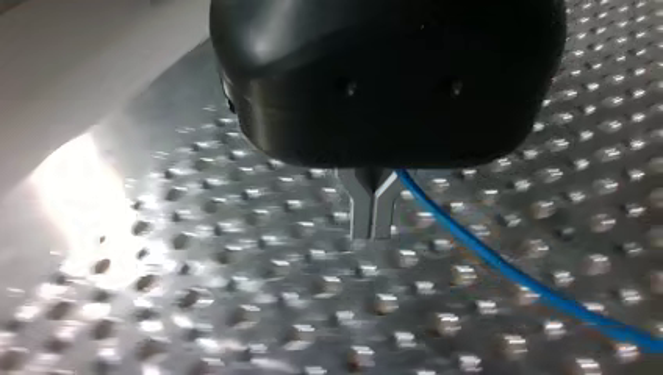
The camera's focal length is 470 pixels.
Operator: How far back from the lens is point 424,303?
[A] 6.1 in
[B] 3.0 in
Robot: A
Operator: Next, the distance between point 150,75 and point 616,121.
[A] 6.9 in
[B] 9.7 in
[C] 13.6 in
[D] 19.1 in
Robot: B
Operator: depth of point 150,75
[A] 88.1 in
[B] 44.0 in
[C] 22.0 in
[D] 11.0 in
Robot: D
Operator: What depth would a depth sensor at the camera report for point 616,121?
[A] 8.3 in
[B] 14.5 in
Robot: A
